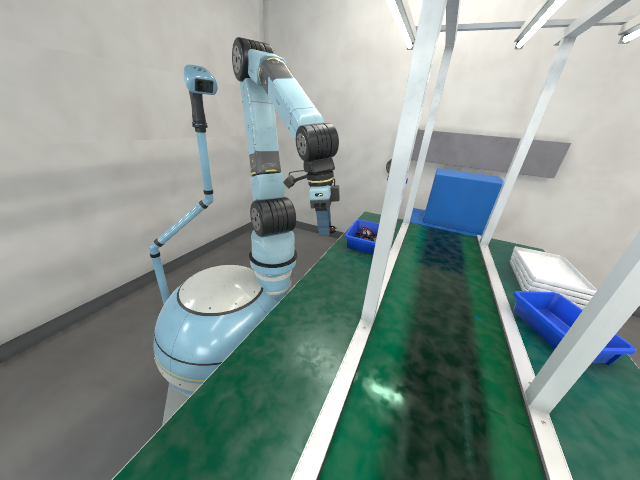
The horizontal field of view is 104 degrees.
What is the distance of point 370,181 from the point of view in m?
2.652

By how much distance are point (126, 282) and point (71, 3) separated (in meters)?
1.673

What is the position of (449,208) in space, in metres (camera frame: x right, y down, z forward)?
(0.839, -0.204, 1.607)

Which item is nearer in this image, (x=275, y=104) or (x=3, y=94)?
(x=275, y=104)

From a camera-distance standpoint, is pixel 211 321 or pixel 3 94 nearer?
pixel 211 321

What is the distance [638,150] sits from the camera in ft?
5.820

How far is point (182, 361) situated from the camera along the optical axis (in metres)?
0.806

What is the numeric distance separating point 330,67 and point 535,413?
9.134 feet

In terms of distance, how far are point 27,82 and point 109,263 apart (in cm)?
108.1

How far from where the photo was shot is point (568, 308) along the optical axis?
86.8cm

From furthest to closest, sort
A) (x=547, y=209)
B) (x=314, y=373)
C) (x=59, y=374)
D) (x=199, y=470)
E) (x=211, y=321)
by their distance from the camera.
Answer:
1. (x=547, y=209)
2. (x=59, y=374)
3. (x=211, y=321)
4. (x=314, y=373)
5. (x=199, y=470)

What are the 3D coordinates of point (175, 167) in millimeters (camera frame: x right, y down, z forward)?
(-1178, -591, 2022)

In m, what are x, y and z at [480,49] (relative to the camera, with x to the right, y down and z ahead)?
(1.239, -1.470, 1.915)

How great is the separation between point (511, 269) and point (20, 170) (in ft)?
8.209

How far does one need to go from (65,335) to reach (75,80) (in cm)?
150.9

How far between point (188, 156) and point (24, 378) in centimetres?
170.0

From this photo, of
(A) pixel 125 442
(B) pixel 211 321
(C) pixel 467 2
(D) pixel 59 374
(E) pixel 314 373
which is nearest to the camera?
(E) pixel 314 373

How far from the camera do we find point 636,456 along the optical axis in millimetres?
524

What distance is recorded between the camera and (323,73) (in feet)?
8.012

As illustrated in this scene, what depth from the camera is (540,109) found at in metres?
1.114

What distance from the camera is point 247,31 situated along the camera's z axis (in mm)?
2341

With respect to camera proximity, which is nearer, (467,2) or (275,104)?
(275,104)

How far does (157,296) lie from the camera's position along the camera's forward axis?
1927 mm
